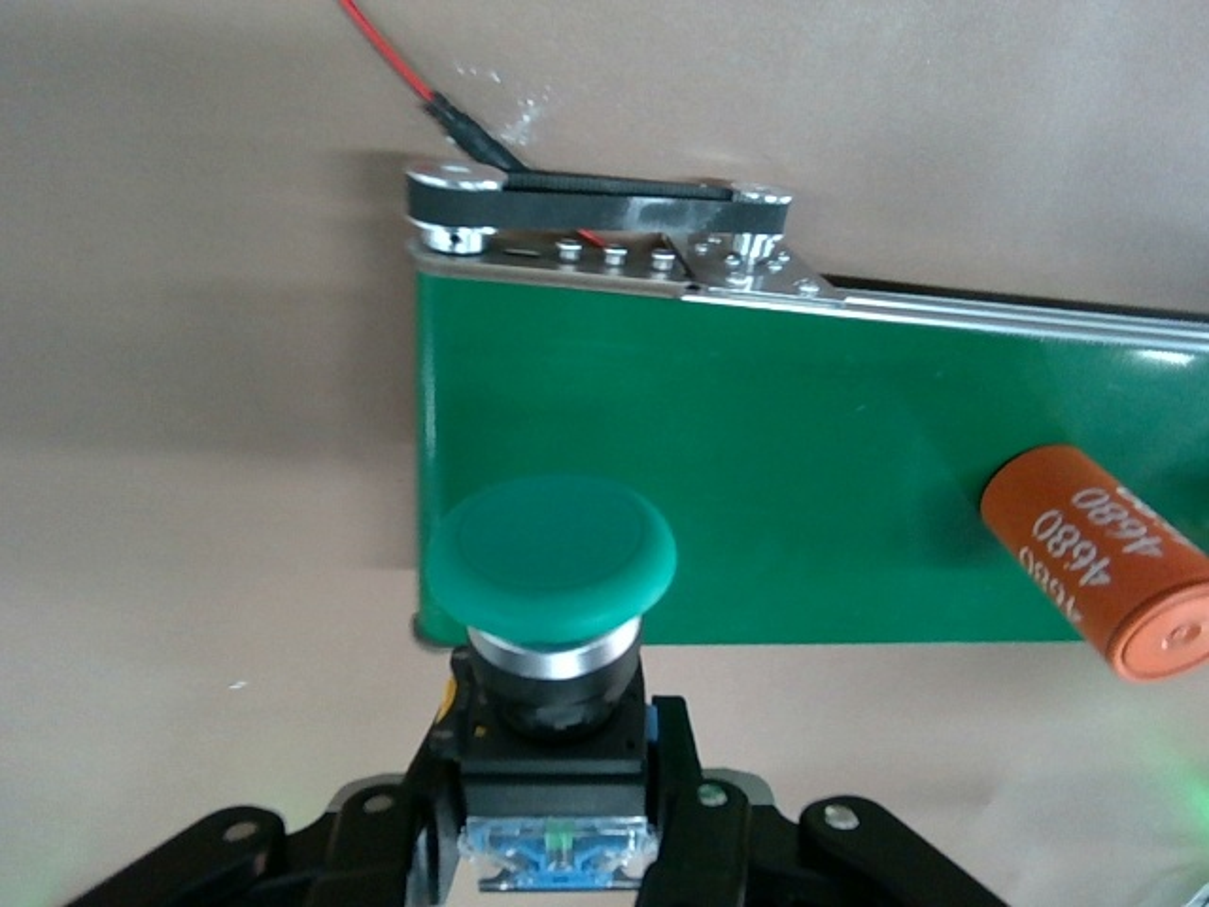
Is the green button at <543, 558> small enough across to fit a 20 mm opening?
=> No.
